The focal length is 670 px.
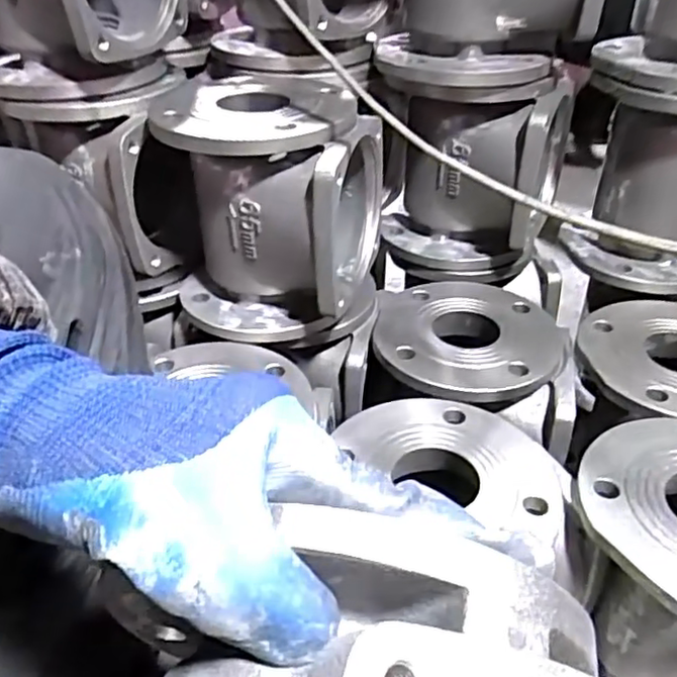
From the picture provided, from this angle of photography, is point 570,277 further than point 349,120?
Yes

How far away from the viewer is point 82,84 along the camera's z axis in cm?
59.8

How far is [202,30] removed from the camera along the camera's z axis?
73.5 centimetres

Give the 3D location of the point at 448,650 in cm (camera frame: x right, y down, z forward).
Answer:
(2.5, 7.2, 15.5)

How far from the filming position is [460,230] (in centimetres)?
72.2

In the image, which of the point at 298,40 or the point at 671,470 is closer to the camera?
the point at 671,470

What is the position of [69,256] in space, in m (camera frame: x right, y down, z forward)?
(-0.121, -0.037, 0.301)

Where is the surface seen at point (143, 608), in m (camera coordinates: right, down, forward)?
(-0.074, 0.102, 0.253)

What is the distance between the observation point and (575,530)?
49.3 cm

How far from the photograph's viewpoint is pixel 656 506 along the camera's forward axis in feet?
1.536

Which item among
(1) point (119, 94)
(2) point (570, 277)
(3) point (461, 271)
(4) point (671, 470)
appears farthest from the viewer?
(2) point (570, 277)

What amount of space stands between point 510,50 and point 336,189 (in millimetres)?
244

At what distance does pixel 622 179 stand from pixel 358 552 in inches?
23.39

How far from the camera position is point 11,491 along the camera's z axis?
188 mm

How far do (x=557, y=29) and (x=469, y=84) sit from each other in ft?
0.316

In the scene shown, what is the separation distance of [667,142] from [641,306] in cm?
15.8

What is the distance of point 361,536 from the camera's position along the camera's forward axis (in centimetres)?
18.7

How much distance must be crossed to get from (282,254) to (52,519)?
1.398ft

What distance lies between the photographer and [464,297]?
677 millimetres

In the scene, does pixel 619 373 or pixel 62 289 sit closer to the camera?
pixel 62 289

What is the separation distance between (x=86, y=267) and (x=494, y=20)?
45.8 centimetres

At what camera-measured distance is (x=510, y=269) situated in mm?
743

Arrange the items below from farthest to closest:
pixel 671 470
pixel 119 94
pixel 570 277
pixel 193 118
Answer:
1. pixel 570 277
2. pixel 119 94
3. pixel 193 118
4. pixel 671 470
